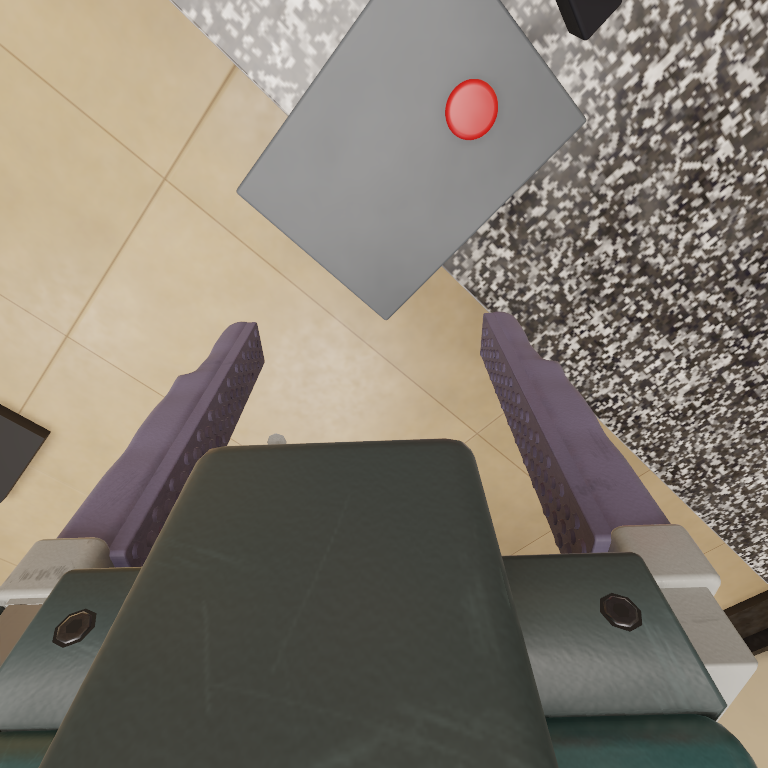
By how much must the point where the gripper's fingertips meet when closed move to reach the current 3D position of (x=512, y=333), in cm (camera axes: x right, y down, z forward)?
(4.6, 0.1, -2.2)

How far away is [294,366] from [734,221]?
48.07 inches

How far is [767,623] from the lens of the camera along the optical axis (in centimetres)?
213.9

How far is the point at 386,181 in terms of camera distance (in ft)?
0.849

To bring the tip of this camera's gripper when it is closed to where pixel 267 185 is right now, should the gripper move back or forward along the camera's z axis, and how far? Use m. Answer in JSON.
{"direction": "forward", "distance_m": 0.092}

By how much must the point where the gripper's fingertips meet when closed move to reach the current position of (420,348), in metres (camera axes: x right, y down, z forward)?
(0.118, -0.093, 1.239)

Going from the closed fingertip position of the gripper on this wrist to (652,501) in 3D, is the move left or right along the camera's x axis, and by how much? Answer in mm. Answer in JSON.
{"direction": "right", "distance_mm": 54}

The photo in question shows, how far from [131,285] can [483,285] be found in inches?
48.65

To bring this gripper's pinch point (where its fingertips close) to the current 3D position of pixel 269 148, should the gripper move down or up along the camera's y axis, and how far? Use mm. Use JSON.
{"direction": "up", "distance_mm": 113}

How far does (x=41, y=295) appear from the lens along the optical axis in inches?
51.57

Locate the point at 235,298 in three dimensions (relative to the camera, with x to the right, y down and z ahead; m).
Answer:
(-0.432, -0.249, 1.318)

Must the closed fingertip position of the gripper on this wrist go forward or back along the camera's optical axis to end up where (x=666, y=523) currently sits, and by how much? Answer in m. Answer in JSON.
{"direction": "back", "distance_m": 0.089}

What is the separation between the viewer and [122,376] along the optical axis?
1.453 m

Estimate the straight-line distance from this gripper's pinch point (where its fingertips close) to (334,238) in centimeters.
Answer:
13.2

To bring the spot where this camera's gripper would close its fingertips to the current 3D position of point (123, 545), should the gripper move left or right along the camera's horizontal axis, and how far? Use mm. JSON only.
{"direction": "left", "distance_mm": 41}

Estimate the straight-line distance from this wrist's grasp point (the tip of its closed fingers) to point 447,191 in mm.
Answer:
139

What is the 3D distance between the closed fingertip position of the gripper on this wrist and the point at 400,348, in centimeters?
124.4

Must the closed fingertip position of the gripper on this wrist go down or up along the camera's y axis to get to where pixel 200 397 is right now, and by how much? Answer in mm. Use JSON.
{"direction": "down", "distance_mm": 21}

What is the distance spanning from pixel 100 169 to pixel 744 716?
10.707ft

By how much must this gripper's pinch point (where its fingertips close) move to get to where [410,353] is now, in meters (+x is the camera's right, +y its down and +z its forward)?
(0.088, -0.078, 1.248)
